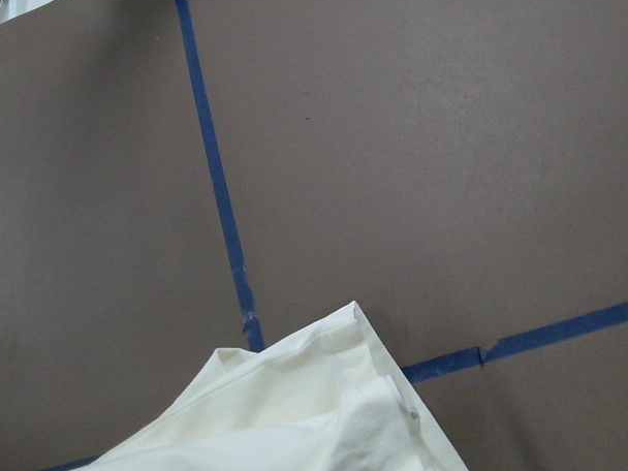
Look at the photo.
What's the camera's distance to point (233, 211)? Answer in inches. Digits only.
13.2
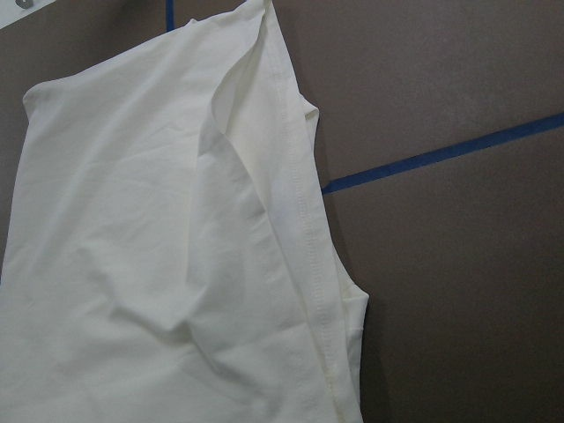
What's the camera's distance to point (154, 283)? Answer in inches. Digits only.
13.4
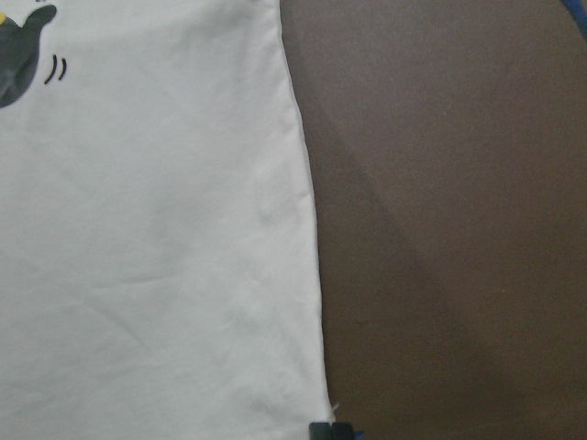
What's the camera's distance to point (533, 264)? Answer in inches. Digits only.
9.9
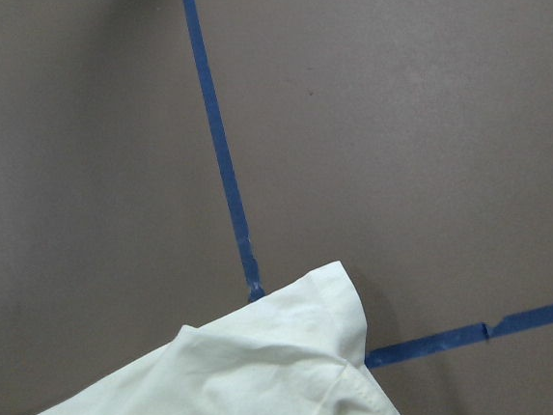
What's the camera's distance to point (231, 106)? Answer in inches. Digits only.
13.2
